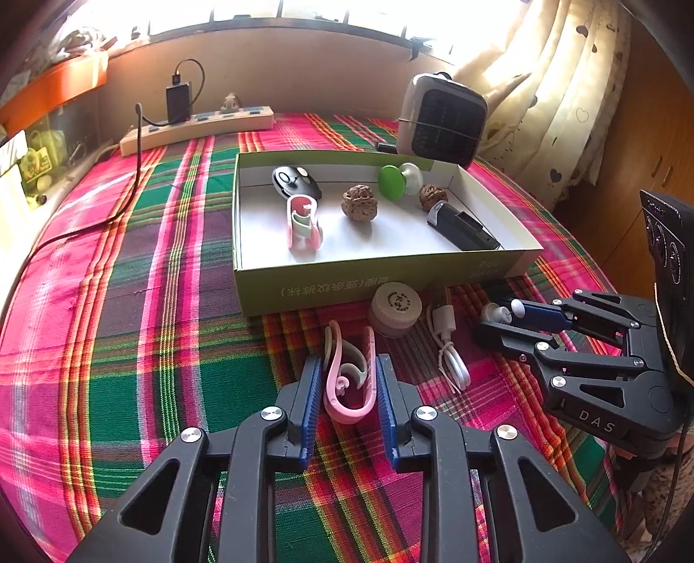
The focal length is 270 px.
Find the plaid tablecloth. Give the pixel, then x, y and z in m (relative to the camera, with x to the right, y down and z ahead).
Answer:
(130, 329), at (-0.125, 0.020, 0.117)

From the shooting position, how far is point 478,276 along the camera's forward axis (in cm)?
18.1

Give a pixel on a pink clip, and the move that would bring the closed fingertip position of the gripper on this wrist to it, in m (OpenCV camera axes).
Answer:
[347,386], offset (0.000, 0.005, -0.019)

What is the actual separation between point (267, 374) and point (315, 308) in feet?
0.153

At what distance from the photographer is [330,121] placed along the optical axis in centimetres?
42.1

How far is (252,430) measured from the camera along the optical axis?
69mm

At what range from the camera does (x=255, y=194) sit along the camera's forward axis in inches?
8.31

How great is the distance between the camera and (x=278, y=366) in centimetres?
12.6

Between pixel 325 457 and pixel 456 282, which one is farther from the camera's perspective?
pixel 456 282

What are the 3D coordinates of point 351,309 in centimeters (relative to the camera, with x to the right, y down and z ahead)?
(0.2, 0.8, 15.4)

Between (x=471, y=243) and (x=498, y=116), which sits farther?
(x=498, y=116)

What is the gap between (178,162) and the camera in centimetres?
24.6

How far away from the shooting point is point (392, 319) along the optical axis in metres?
0.134

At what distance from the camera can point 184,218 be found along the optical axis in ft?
0.598

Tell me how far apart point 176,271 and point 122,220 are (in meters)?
0.105

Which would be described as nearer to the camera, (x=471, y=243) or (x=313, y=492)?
(x=313, y=492)

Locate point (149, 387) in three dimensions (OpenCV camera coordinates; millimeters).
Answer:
(-99, 47, 102)

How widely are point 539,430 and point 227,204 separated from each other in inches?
11.24

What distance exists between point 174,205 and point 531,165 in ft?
3.013
